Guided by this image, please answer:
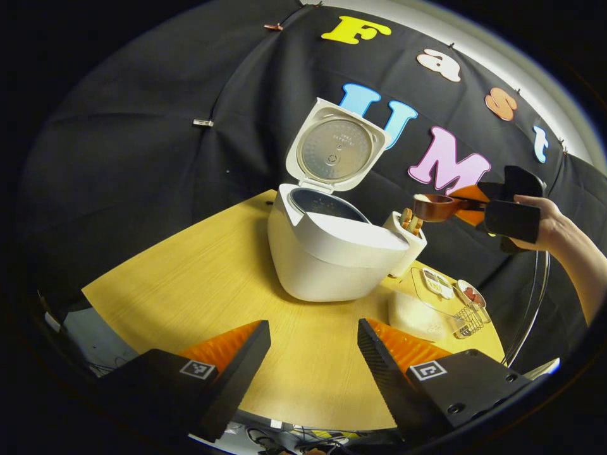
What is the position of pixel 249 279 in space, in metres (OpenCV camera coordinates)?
(-0.109, 0.116, 0.381)

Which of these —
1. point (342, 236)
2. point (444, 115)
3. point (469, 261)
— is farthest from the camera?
point (469, 261)

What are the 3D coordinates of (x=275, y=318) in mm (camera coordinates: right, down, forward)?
(-50, 179, 317)

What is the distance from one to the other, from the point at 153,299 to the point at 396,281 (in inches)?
24.99

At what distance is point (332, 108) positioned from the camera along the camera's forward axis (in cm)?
38.1

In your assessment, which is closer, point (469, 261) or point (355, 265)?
point (355, 265)

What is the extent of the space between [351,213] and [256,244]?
0.26m

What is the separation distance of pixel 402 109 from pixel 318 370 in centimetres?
96.7

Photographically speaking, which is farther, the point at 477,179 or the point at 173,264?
the point at 477,179

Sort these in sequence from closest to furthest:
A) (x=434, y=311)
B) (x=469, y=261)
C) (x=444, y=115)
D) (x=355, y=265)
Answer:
(x=355, y=265) < (x=434, y=311) < (x=444, y=115) < (x=469, y=261)

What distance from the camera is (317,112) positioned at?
15.14 inches

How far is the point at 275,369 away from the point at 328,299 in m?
0.18

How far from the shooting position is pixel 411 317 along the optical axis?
37.1 cm

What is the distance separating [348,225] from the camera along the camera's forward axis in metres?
0.30

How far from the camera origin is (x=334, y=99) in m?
0.66

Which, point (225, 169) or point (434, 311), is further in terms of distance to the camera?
point (225, 169)

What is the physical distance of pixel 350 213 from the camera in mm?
516

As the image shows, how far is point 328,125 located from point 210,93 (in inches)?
22.80

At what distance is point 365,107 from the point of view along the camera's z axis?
652 millimetres

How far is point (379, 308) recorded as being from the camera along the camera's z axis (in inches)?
16.77

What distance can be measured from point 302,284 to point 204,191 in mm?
730

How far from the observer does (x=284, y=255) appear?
35.0 cm

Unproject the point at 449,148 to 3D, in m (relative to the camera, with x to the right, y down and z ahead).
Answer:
(0.613, -0.388, 0.631)
